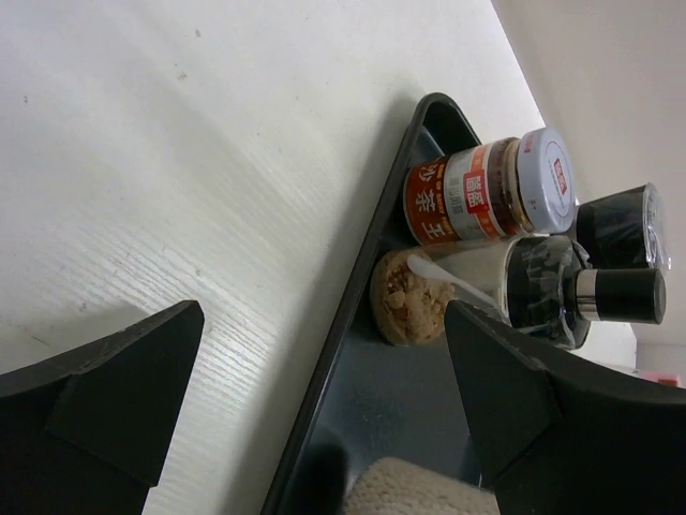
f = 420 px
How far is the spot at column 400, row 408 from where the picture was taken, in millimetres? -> 271 mm or so.
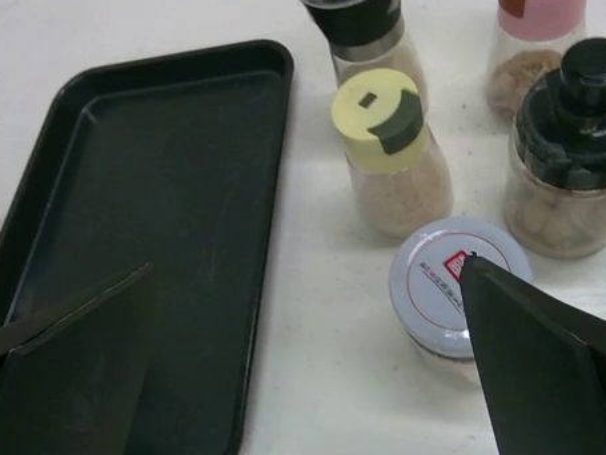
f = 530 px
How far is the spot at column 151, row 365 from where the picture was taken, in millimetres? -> 365 mm or so.
